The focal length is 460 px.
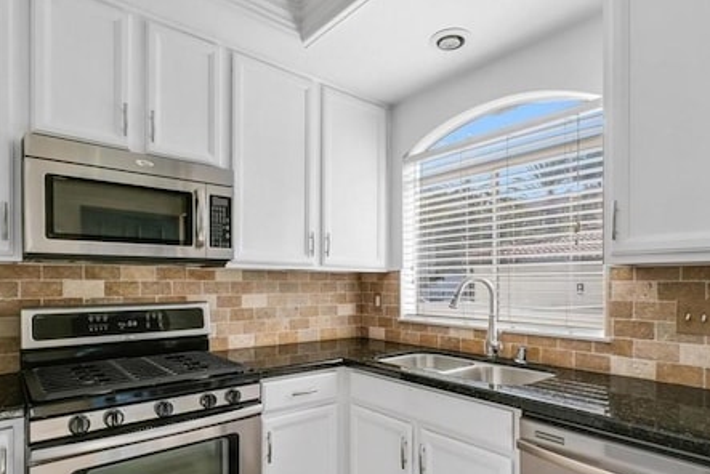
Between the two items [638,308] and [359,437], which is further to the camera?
[359,437]

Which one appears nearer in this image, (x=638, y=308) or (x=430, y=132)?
(x=638, y=308)

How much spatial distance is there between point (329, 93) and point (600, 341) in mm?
1873

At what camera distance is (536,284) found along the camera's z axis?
221 cm

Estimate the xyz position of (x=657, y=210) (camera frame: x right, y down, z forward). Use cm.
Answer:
(95, -8, 144)

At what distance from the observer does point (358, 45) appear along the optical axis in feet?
7.27

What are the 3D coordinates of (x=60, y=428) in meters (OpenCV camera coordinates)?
(-0.94, 0.61, 1.43)

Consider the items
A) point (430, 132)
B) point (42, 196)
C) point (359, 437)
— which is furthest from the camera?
point (430, 132)

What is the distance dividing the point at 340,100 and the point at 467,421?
187 cm

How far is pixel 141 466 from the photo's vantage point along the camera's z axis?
159 centimetres

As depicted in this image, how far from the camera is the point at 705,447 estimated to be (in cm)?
107

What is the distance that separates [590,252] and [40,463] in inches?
86.7

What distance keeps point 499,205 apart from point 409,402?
1.12 metres

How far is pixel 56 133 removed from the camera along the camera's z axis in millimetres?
1786

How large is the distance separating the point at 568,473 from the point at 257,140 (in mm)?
1936

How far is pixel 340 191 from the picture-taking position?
2687mm

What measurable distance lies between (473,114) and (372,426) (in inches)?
66.8

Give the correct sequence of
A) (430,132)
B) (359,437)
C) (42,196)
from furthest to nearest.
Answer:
(430,132) → (359,437) → (42,196)

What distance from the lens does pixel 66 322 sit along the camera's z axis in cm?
195

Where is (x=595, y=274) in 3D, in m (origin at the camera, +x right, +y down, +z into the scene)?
(1.05, 0.17, 1.98)

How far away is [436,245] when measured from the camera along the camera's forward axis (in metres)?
2.73

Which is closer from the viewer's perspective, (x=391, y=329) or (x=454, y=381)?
(x=454, y=381)

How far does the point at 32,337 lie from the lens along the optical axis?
1.87m
